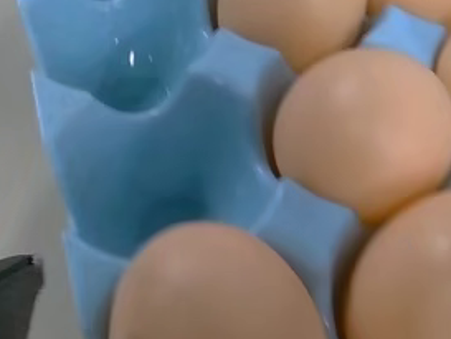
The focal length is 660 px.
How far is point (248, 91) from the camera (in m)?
0.15
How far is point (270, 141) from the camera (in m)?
0.16
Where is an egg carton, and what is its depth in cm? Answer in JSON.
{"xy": [180, 148], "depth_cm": 16.1}
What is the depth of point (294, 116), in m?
0.15
